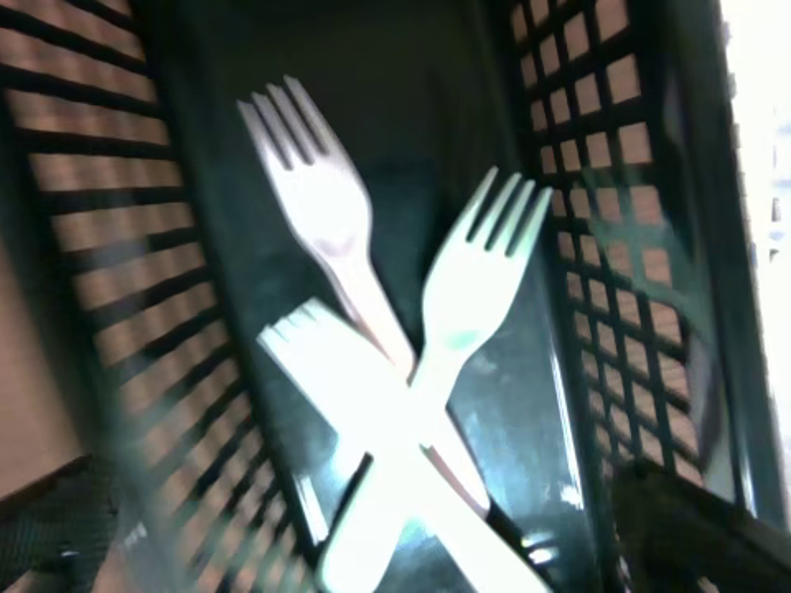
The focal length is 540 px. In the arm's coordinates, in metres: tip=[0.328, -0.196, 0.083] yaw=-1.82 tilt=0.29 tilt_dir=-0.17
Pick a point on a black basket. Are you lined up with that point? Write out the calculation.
Black basket: pixel (566, 89)
Spot straight below the gripper: (363, 356)
Error right in the picture ≈ 0.054 m
Error up in the picture ≈ 0.081 m
Picture right, in the arm's axes = (cos(yaw), sin(yaw)) = (cos(-1.82), sin(-1.82)) = (-0.247, -0.969)
Picture up, in the arm's axes = (-sin(yaw), cos(yaw)) = (0.969, -0.247)
Move = error right · picture right + error up · picture up = 0.054 · (-0.247, -0.969) + 0.081 · (0.969, -0.247) = (0.065, -0.072) m
Goal = tip + move = (0.328, -0.196) + (0.065, -0.072) = (0.393, -0.268) m
Distance to move = √(0.065² + (-0.072)²) = 0.097 m
Lined up (within 0.02 m)? 0.097 ≥ 0.02, so no
